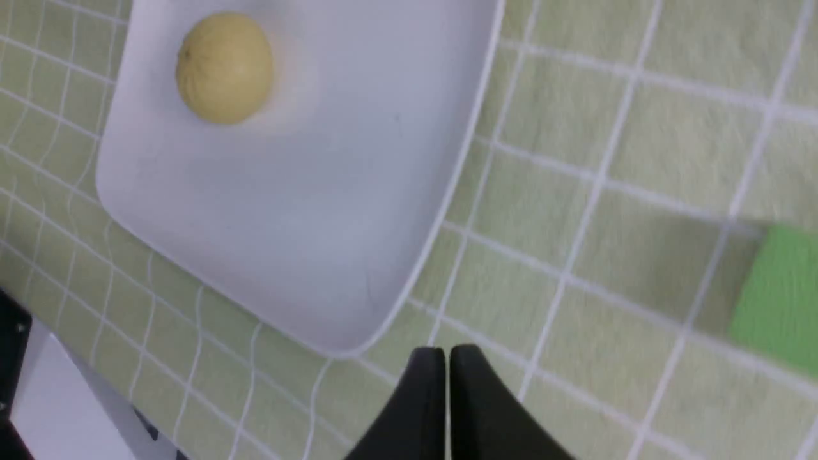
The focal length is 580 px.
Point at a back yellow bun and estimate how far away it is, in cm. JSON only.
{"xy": [225, 55], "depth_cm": 28.5}
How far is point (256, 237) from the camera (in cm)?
32.2
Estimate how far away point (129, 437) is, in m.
0.490
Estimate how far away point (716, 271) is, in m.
0.212
